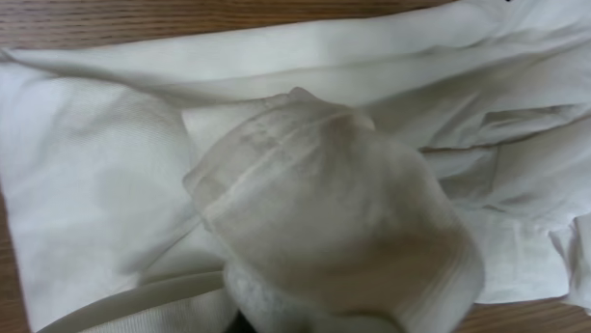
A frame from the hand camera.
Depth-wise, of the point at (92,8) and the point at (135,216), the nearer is the point at (92,8).
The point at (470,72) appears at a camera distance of 18.1 centimetres.
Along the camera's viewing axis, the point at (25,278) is 15.9 centimetres out.
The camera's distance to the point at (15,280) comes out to 16.3 centimetres.
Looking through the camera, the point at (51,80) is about 13.4 centimetres away.
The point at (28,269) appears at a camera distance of 15.8 centimetres.
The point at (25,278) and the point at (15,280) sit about 0.9 centimetres from each other.
